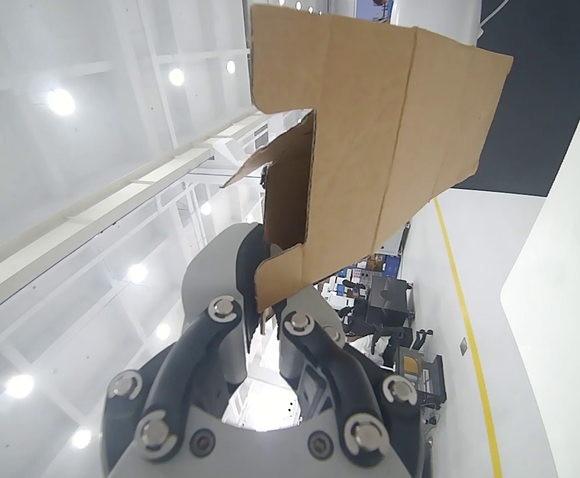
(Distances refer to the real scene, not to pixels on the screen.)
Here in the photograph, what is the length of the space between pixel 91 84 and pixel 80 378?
800.7 cm

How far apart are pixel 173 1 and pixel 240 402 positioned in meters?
15.652

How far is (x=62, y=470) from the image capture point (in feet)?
21.149

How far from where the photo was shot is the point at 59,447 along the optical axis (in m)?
6.374

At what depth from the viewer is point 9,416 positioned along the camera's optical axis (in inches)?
205.91

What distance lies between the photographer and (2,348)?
508.6 centimetres

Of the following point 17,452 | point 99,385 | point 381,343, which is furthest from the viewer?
point 99,385

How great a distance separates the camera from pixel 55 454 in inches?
246.52

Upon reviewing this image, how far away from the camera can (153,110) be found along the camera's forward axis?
850.9cm

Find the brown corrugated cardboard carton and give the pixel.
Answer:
(363,131)

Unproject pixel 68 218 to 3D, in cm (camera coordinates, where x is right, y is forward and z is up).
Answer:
(-503.0, 575.4, 47.4)

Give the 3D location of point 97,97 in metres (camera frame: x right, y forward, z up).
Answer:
(-5.080, 6.828, 3.764)

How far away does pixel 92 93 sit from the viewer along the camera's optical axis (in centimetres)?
671.1

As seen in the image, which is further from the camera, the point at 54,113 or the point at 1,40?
the point at 54,113

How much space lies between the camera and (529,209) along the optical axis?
1.810 metres

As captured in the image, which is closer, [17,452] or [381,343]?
[381,343]

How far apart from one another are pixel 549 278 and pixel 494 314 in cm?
184.5

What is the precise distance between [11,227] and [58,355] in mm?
3407
